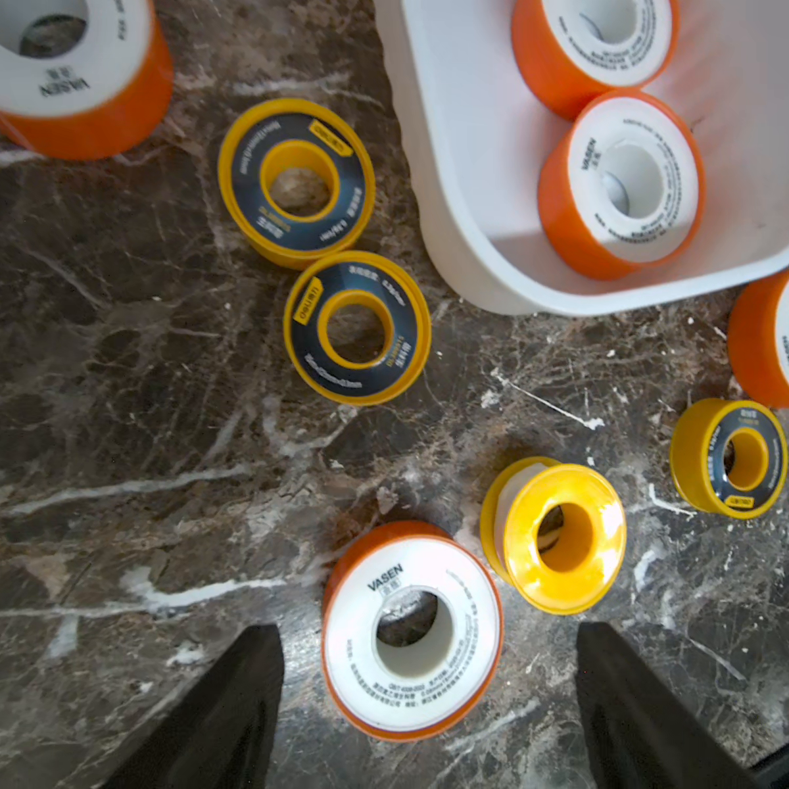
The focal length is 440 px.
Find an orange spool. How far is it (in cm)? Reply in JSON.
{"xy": [590, 47], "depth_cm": 18.9}
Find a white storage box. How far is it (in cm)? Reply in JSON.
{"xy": [743, 83], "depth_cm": 18.7}
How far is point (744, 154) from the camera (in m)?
0.19
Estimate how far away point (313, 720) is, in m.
0.18
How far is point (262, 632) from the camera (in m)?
0.09
